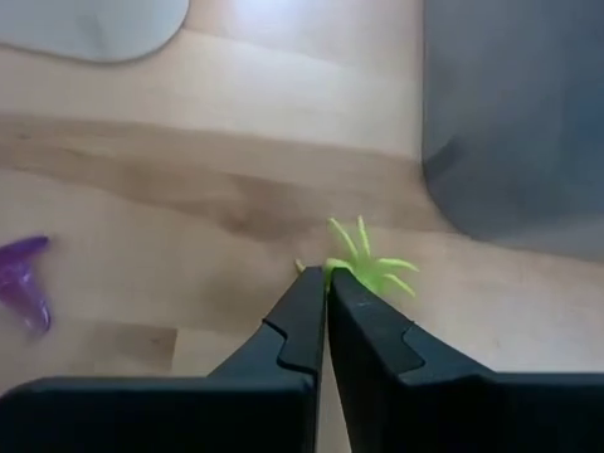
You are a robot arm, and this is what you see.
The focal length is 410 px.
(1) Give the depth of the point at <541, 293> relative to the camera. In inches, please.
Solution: 5.0 inches.
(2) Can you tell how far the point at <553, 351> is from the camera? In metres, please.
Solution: 0.124 metres.
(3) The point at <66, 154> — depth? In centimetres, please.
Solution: 11.0 centimetres.
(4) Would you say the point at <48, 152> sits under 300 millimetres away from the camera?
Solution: Yep.
